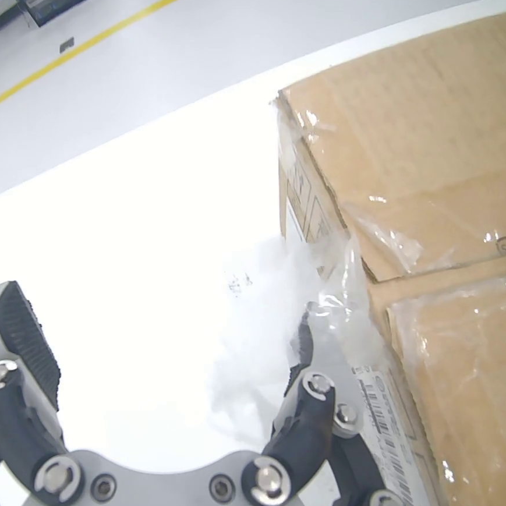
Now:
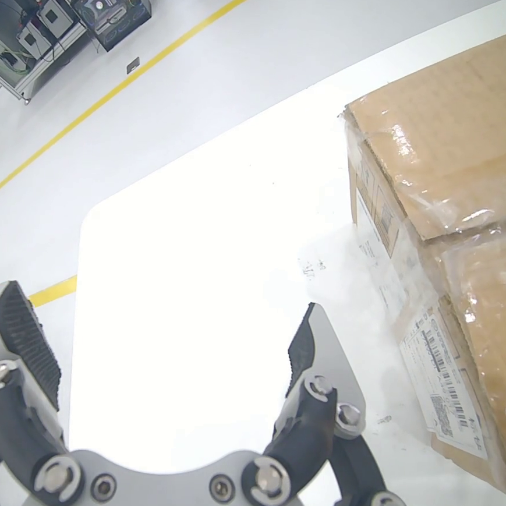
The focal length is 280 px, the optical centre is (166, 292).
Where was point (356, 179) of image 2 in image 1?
[286, 186]
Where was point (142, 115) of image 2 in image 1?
[75, 99]
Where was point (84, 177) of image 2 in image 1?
[7, 161]
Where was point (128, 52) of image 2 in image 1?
[63, 31]
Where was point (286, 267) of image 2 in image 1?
[211, 282]
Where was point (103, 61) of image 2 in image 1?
[34, 37]
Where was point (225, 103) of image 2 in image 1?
[162, 97]
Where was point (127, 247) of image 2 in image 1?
[35, 249]
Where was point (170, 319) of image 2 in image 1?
[81, 338]
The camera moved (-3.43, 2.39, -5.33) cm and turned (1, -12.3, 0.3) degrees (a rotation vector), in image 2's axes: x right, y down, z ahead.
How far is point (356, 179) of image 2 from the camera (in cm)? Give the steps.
In image 1: (286, 186)
Lens distortion: too large to triangulate
Estimated depth ≈ 21.9 cm
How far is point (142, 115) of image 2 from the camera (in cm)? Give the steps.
In image 1: (75, 99)
Lens distortion: too large to triangulate
Estimated depth ≈ 168.2 cm
